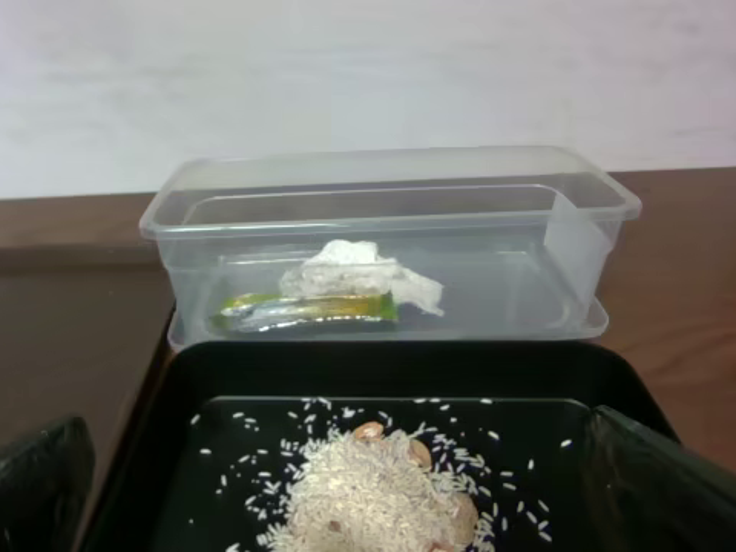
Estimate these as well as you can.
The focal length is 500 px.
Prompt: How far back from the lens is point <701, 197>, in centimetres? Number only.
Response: 58.8

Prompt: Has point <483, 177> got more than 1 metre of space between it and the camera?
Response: nope

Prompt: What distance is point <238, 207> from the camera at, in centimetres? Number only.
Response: 39.9

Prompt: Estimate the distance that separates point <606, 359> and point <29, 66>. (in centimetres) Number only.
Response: 60.7

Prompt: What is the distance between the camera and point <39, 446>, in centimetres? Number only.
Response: 7.9

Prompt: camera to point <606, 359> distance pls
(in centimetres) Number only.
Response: 30.5

